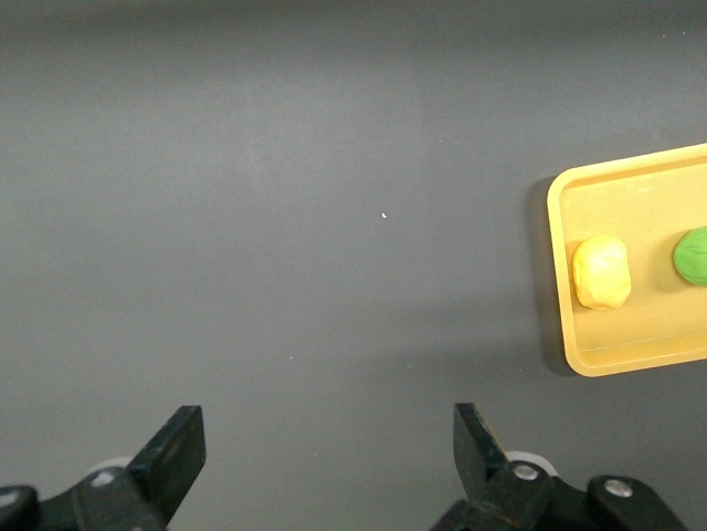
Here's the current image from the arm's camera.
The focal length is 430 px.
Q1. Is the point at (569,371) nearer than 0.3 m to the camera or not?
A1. Nope

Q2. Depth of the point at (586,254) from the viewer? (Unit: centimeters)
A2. 51.6 cm

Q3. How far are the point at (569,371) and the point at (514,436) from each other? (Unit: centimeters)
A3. 11.7 cm

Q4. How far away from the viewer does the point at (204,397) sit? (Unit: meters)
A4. 0.591 m

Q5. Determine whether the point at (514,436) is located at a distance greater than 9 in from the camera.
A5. Yep

